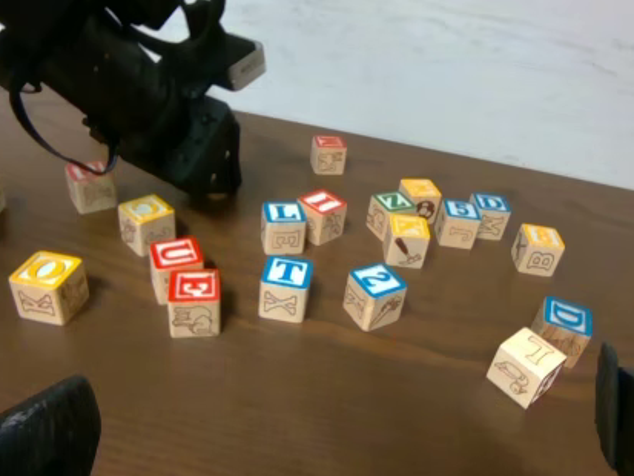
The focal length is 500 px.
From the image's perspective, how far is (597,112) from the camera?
532mm

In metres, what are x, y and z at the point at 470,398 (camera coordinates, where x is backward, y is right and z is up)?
(-0.292, 0.092, -0.096)

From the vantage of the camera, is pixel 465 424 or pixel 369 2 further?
pixel 369 2

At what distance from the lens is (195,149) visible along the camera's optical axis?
0.355 m

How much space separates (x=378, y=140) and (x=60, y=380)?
1.418 ft

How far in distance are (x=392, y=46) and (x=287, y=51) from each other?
0.119m

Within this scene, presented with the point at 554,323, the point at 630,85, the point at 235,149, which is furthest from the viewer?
the point at 630,85

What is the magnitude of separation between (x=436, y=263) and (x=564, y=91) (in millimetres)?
278

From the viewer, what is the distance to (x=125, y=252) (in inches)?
14.59

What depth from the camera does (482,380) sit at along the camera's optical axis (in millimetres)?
304

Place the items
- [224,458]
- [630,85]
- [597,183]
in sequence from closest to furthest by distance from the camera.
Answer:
[224,458] → [630,85] → [597,183]

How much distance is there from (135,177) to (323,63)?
0.248m

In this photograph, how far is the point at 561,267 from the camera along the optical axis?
1.371 ft

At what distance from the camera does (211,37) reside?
1.184 ft

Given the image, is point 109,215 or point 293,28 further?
point 293,28

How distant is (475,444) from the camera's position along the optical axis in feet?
0.873

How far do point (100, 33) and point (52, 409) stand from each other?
10.33 inches

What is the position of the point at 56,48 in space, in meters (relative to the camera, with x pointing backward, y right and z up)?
(-0.271, -0.138, 0.101)

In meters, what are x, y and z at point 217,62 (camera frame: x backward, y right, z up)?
(-0.366, -0.072, 0.128)

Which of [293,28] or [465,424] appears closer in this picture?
[465,424]

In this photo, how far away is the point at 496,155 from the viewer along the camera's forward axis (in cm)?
58.4

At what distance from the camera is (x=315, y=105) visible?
0.598m

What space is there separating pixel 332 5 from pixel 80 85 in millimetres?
329
